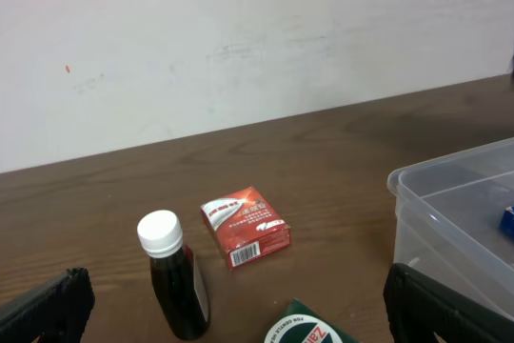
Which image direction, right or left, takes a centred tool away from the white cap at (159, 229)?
right
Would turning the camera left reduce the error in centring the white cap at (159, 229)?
yes
